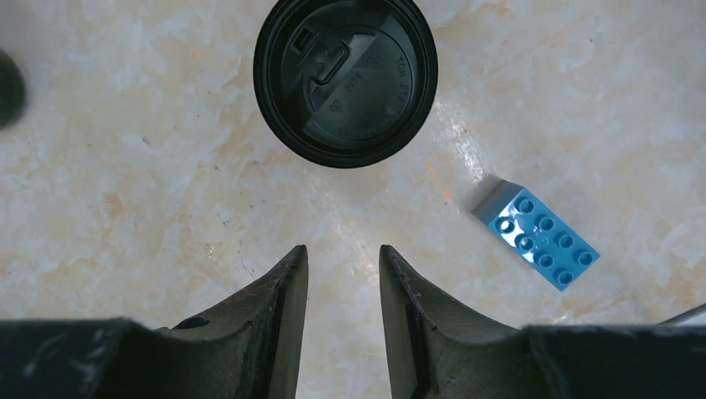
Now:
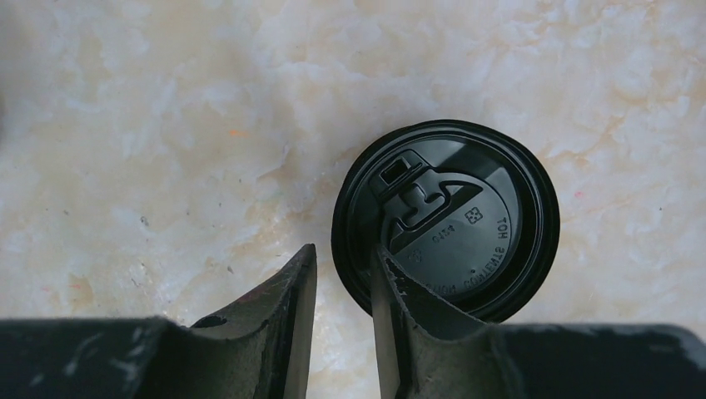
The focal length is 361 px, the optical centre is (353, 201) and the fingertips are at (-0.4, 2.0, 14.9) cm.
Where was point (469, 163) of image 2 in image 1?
[362, 16]
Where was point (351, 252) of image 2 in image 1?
[282, 117]
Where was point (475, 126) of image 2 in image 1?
out of view
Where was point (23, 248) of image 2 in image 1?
[68, 179]
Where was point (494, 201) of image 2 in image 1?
[388, 44]
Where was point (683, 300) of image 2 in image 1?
[628, 126]
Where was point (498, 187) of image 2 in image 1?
[388, 31]
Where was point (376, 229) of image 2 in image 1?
[301, 93]
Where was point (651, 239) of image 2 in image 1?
[586, 72]
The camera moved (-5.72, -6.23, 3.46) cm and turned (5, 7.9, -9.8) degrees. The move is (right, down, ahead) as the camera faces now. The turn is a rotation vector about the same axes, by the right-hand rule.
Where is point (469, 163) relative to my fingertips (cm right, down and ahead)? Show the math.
Same point in image 1: (362, 16)
Lens distortion: small
Without the rotation = (362, 16) rotated by (-5, -7.9, 9.8) degrees = (341, 54)
Parallax in x = 341 - 469 = -128 px
Pixels from centre = 341 - 353 = -12 px
Depth = (focal length × move right - pixels from centre × move ahead) / parallax = (361 × (-5.72) - (-12) × 3.46) / (-128) = (-2064.92 - (-41.52)) / (-128) = -2023.4 / (-128) = 15.8 cm
Right of the camera = (x - centre x) × depth / focal length = (469 - 353) × 15.8 / 361 = 5.1 cm
Down from the camera = (y - centre y) × depth / focal length = (163 - 201) × 15.8 / 361 = -1.7 cm
From the fingertips = (right, down, depth) - fingertips = (5.1, -1.7, 15.8) - (-0.4, 2.0, 14.9) = (5.5, -3.7, 0.9) cm
Would closing now pinch that exact spot? no
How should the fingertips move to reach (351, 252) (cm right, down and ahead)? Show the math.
Same point in image 1: (282, 117)
Lens distortion: small
Without the rotation = (282, 117) rotated by (-5, -7.9, 9.8) degrees = (244, 132)
Parallax in y = 132 - 252 = -120 px
Pixels from centre = 132 - 201 = -69 px
Depth = (focal length × move down - pixels from centre × move ahead) / parallax = (361 × (-6.23) - (-69) × 3.46) / (-120) = (-2249.03 - (-238.74)) / (-120) = -2010.29 / (-120) = 16.8 cm
Right of the camera = (x - centre x) × depth / focal length = (351 - 353) × 16.8 / 361 = -0.1 cm
Down from the camera = (y - centre y) × depth / focal length = (252 - 201) × 16.8 / 361 = 2.4 cm
From the fingertips = (right, down, depth) - fingertips = (-0.1, 2.4, 16.8) - (-0.4, 2.0, 14.9) = (0.3, 0.4, 1.9) cm
Would closing now pinch that exact spot? maybe
